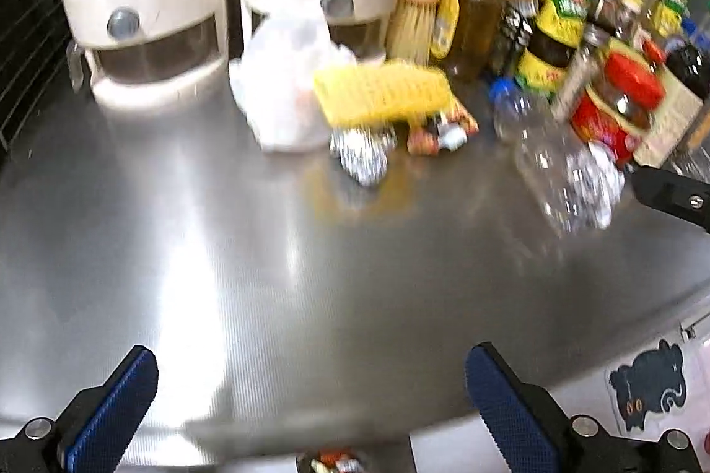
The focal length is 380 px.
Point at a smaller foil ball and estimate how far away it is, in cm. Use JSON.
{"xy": [362, 152], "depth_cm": 25.5}
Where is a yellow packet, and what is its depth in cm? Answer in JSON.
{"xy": [383, 93], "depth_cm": 24.0}
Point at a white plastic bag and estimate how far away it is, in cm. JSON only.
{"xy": [284, 90], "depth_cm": 25.1}
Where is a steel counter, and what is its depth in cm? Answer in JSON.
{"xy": [203, 276], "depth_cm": 22.7}
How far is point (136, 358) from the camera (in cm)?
9.9
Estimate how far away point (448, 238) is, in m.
0.254
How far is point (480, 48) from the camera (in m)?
0.343
